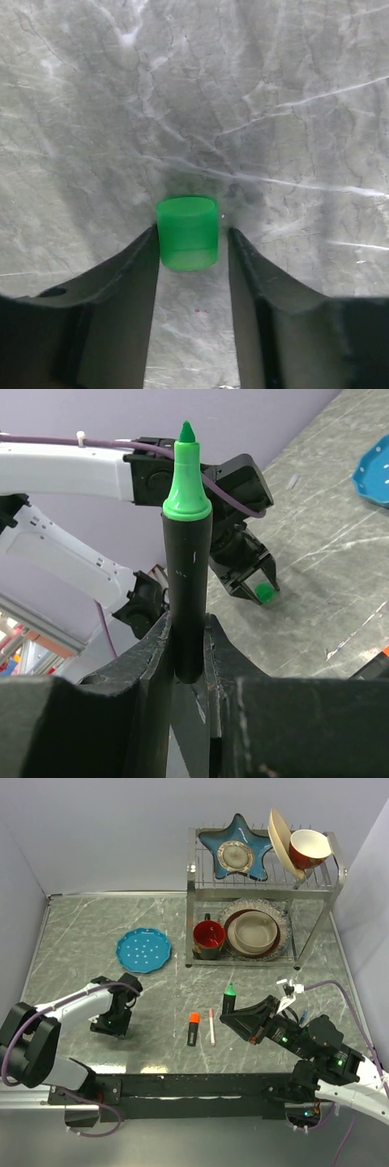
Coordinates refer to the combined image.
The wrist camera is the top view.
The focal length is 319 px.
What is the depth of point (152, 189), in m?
0.138
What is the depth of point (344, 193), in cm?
13.8
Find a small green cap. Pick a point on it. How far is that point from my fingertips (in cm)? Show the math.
Where the fingertips would meet: pixel (194, 234), depth: about 14.9 cm
Small green cap: pixel (186, 233), depth: about 13.4 cm
Ahead = object depth - fingertip depth = 13.4 - 14.9 = -1.5 cm
Right of the fingertips: about -0.3 cm
Down from the fingertips: about -0.2 cm
Total distance = sqrt(ahead^2 + right^2 + down^2) = sqrt((-1.5)^2 + (-0.3)^2 + (-0.2)^2) = 1.5 cm
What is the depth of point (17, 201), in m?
0.143
